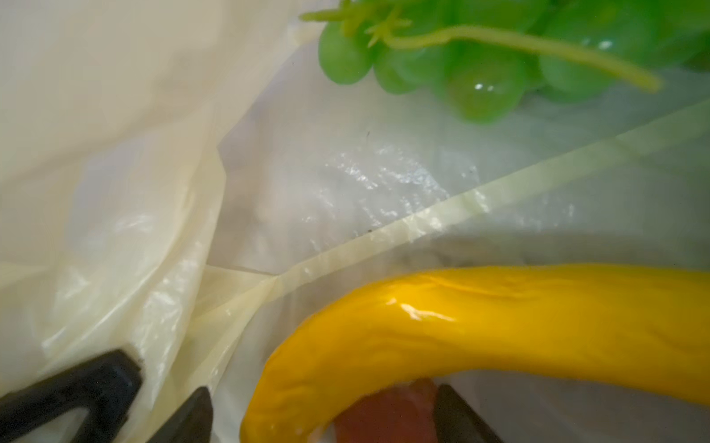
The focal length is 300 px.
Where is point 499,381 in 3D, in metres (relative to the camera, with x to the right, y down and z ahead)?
(0.045, 0.048, 0.099)

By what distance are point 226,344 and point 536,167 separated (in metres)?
0.137

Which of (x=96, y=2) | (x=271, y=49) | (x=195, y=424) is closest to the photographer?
(x=195, y=424)

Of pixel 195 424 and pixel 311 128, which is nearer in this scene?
pixel 195 424

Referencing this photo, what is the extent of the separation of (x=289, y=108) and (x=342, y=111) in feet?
0.089

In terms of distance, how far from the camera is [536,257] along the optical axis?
0.102m

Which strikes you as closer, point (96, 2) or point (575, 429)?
point (575, 429)

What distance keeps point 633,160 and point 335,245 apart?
3.86 inches

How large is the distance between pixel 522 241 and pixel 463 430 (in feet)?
0.189

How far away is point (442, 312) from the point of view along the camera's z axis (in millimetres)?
78

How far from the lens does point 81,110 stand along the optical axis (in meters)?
0.192

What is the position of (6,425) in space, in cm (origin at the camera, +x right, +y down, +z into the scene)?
(-9.4, 5.2, 7.0)

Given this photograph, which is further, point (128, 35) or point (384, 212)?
point (128, 35)

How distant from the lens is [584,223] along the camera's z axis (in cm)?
10.1

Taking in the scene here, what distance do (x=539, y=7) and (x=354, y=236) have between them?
3.19 inches

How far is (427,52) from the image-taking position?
0.081m

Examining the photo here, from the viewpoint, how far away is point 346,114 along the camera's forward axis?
132mm

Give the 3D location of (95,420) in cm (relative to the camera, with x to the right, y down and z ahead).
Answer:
(-8.1, 5.8, 8.3)

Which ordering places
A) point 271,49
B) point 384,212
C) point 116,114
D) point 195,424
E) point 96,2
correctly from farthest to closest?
point 96,2 → point 116,114 → point 271,49 → point 384,212 → point 195,424

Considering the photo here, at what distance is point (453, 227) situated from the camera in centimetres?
11.1

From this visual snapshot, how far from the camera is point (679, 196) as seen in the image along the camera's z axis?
0.096 m

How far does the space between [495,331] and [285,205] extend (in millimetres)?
92

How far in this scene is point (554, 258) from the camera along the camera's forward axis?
101mm
